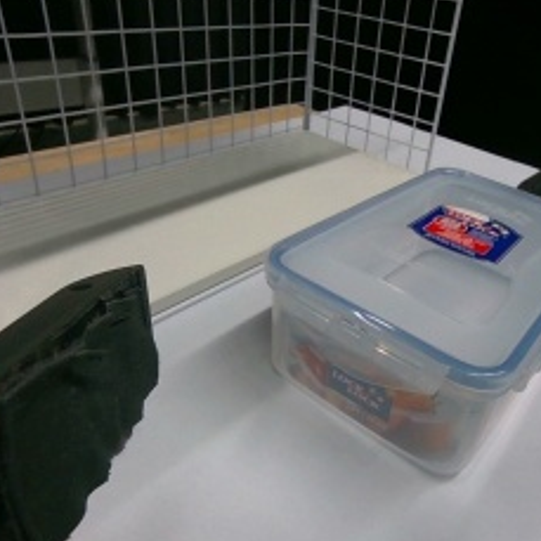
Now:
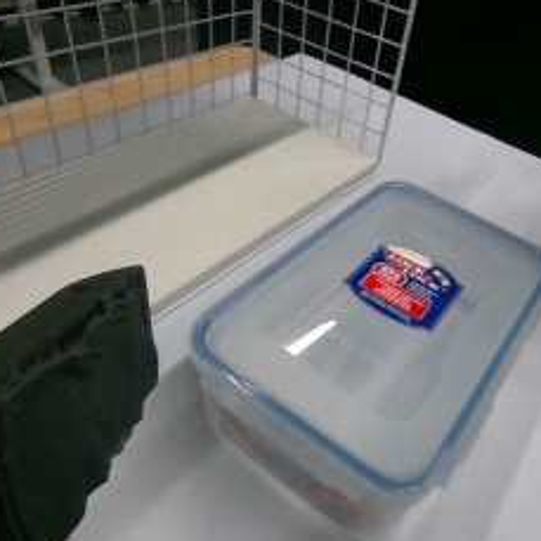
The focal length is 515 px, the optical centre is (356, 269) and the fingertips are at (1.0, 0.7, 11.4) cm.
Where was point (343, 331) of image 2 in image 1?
[411, 259]
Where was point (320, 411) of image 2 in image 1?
[395, 312]
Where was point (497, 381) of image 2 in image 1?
out of view
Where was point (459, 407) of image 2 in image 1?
[532, 319]
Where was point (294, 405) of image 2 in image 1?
[369, 307]
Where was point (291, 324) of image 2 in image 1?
[361, 253]
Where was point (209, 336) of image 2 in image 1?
[284, 258]
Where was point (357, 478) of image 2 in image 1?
[435, 364]
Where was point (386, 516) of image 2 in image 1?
[465, 431]
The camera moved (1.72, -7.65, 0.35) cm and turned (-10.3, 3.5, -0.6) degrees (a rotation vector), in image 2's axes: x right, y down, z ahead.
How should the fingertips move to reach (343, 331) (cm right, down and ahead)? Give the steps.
Match in image 1: (411, 259)
Lens distortion: small
Without the rotation = (411, 259) rotated by (10.3, -3.5, 0.6) degrees = (381, 166)
Shift in y = 166 − 331 = -165 px
Pixels from centre = 166 − 269 = -103 px
Depth = (focal length × move down − pixels from centre × move ahead) ÷ shift = (515 × (-7.65) − (-103) × 0.35) ÷ (-165) = (-3939.75 − (-36.05)) ÷ (-165) = -3903.7 ÷ (-165) = 23.7 cm
Right of the camera = (x − centre x) × depth ÷ focal length = (343 − 356) × 23.7 ÷ 515 = -0.6 cm
Down from the camera = (y − centre y) × depth ÷ focal length = (331 − 269) × 23.7 ÷ 515 = 2.9 cm
Offset = (right, down, depth) − fingertips = (-0.6, 2.9, 23.7) − (1.0, 0.7, 11.4) = (-1.6, 2.2, 12.3) cm
Between the fingers? no
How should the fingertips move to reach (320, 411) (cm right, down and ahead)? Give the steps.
Match in image 1: (395, 312)
Lens distortion: small
Without the rotation = (395, 312) rotated by (10.3, -3.5, 0.6) degrees = (363, 219)
Shift in y = 219 − 411 = -192 px
Pixels from centre = 219 − 269 = -50 px
Depth = (focal length × move down − pixels from centre × move ahead) ÷ shift = (515 × (-7.65) − (-50) × 0.35) ÷ (-192) = (-3939.75 − (-17.5)) ÷ (-192) = -3922.25 ÷ (-192) = 20.4 cm
Right of the camera = (x − centre x) × depth ÷ focal length = (320 − 356) × 20.4 ÷ 515 = -1.4 cm
Down from the camera = (y − centre y) × depth ÷ focal length = (411 − 269) × 20.4 ÷ 515 = 5.6 cm
Offset = (right, down, depth) − fingertips = (-1.4, 5.6, 20.4) − (1.0, 0.7, 11.4) = (-2.4, 4.9, 9.0) cm
Between the fingers? no
